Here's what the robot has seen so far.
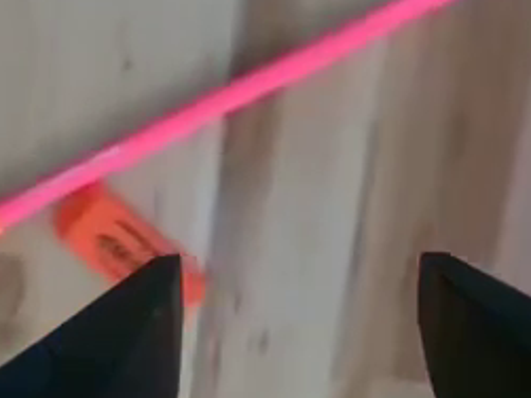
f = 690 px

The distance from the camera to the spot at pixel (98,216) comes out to 0.209 m.
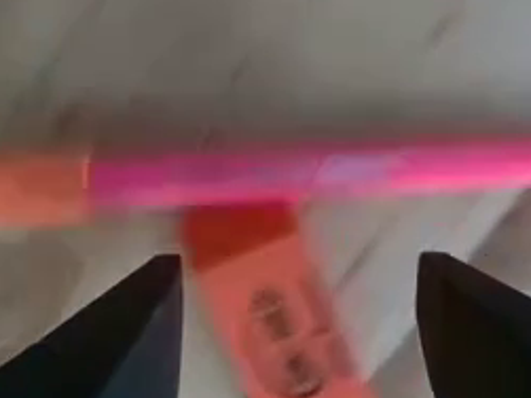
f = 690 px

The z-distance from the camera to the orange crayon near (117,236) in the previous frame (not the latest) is 0.211 m.
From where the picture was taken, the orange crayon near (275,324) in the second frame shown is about 0.123 m away.
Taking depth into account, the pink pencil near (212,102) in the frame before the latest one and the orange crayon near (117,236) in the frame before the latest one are 0.050 m apart.
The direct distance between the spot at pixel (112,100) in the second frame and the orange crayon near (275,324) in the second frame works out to 0.048 m.
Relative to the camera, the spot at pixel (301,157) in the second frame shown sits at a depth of 0.115 m.
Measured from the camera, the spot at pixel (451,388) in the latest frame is 0.095 m away.
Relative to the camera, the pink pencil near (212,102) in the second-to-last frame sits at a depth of 0.203 m.
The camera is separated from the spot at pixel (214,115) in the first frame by 0.204 m.
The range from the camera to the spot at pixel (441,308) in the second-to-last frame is 0.097 m.
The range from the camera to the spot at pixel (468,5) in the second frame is 0.112 m.
